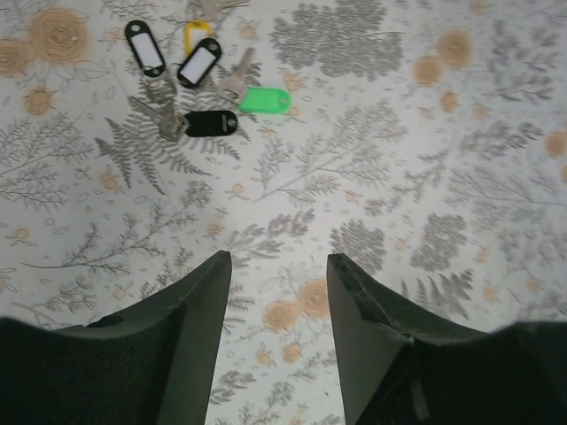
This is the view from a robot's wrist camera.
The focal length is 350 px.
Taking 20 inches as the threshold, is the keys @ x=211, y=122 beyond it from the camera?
Nope
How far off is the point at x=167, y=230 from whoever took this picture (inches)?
11.7
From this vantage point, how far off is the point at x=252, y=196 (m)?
0.311
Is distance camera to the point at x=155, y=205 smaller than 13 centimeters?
Nope
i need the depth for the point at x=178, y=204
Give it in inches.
11.7
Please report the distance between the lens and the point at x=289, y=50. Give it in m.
0.314
